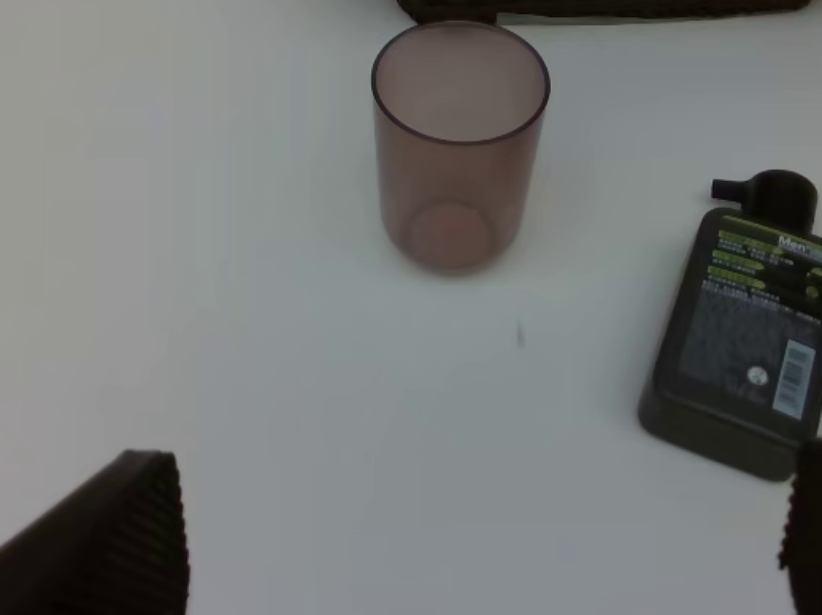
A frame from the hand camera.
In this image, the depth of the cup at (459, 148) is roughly 35 centimeters.
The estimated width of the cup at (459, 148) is 7 centimeters.
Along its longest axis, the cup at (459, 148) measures 11 centimeters.
